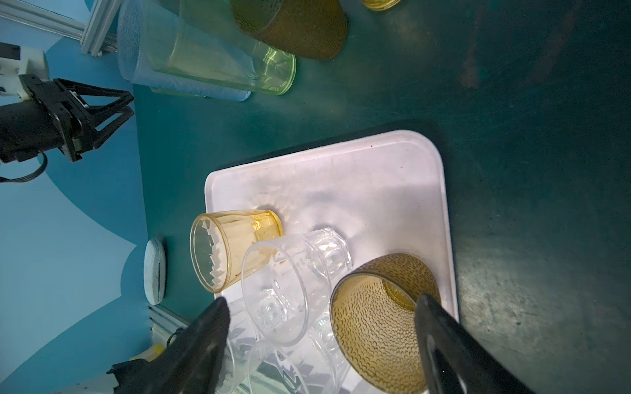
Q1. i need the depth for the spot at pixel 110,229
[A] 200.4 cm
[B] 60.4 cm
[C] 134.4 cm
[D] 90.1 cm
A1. [B]

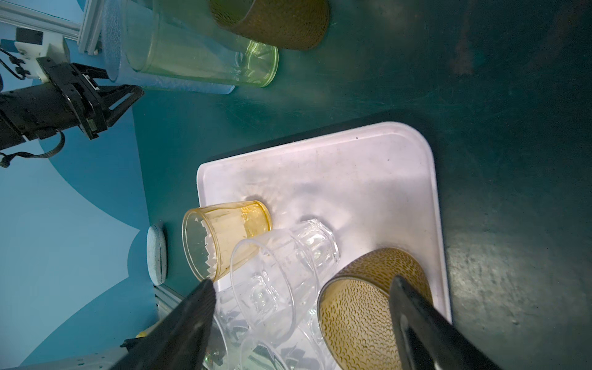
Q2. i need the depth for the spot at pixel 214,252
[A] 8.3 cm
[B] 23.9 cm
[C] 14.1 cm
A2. [B]

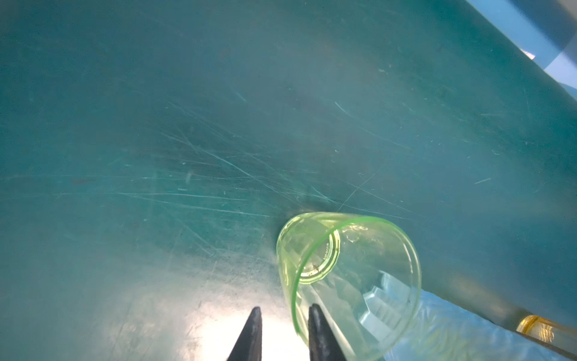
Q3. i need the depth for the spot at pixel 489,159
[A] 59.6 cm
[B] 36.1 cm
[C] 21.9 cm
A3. [C]

